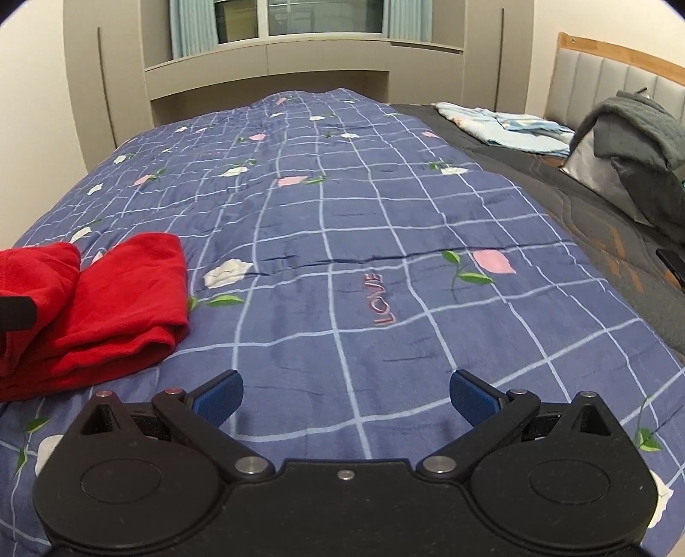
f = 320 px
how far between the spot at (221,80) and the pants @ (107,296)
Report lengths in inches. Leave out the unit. 64.3
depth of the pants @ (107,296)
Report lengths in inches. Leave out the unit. 9.0
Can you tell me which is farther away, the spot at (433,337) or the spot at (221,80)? spot at (221,80)
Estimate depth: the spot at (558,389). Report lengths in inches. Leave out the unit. 6.5
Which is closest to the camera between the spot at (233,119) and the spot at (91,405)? spot at (91,405)
